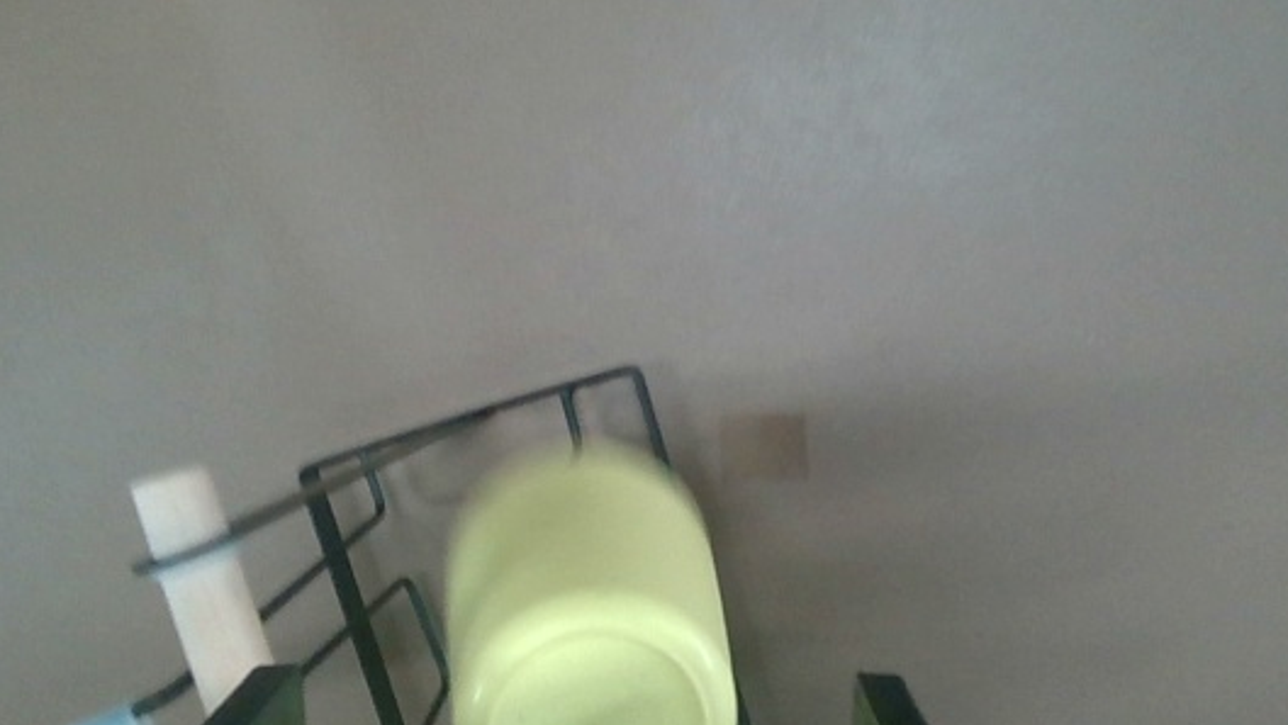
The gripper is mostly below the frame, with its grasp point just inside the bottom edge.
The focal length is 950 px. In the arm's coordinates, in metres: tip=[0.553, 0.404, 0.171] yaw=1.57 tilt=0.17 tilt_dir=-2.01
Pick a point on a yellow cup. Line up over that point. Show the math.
Yellow cup: at (585, 614)
Spot straight below the gripper: (617, 637)
Offset right in the image ≈ -0.006 m
Offset up in the image ≈ 0.005 m
Image right, in the arm's axes = (cos(yaw), sin(yaw)) = (cos(1.57), sin(1.57)) = (0.001, 1.000)
Image up, in the arm's axes = (-sin(yaw), cos(yaw)) = (-1.000, 0.001)
Move = offset right × image right + offset up × image up = -0.006 × (0.001, 1.000) + 0.005 × (-1.000, 0.001) = (-0.005, -0.006) m
Goal = tip + move = (0.553, 0.404) + (-0.005, -0.006) = (0.548, 0.398) m
Length of the move = √((-0.005)² + (-0.006)²) = 0.008 m
Lined up before moving (within 0.02 m)? 0.008 < 0.02, so yes
